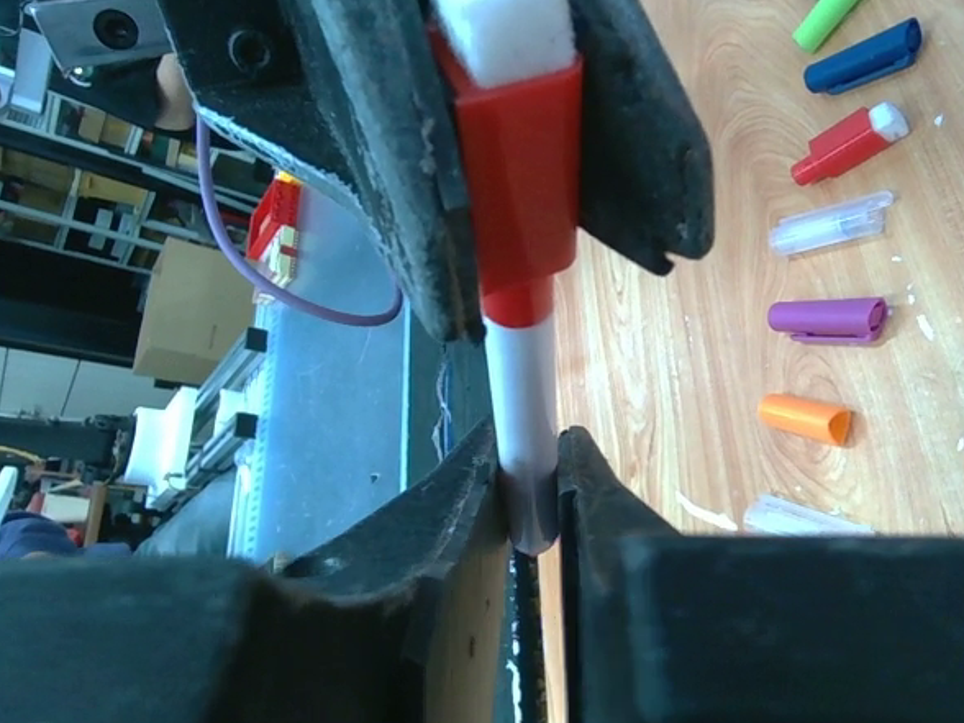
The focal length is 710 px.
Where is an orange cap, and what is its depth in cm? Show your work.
Pixel: (807, 418)
Edge pixels: (759, 407), (848, 428)
Size in pixels = √((848 - 759)² + (428 - 407)²) = 91 px
Physical size ≈ 3.1 cm
Depth = focal length · physical size / size in pixels = 710 · 3.1 / 91 = 24.2 cm
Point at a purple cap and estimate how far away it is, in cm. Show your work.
Pixel: (827, 320)
Edge pixels: (770, 325), (886, 319)
Size in pixels = √((886 - 770)² + (325 - 319)²) = 116 px
Physical size ≈ 4.0 cm
Depth = focal length · physical size / size in pixels = 710 · 4.0 / 116 = 24.5 cm
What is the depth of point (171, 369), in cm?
348.7
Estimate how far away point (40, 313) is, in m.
3.946
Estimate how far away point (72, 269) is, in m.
4.214
